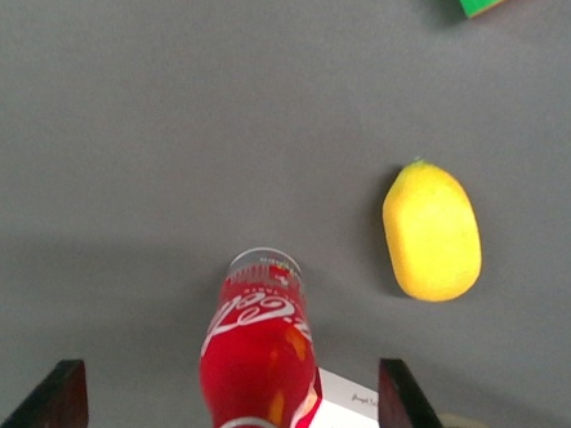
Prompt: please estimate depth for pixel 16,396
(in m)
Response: 0.334 meters

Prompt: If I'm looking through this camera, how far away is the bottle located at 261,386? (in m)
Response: 0.186 meters

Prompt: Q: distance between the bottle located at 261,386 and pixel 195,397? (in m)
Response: 0.174 meters

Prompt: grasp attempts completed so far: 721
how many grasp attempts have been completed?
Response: 721 grasp attempts

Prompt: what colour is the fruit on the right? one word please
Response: yellow

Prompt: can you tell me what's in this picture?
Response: a red coca-cola container and a yellow lemon-like fruit sit on a grey surface, with a bit of a green object at the top, a white card near the bottom and dark gripper fingers at the lower edge.

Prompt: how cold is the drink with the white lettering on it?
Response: i can't tell how cold it is from a photo.

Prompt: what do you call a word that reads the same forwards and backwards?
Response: it's called a palindrome.

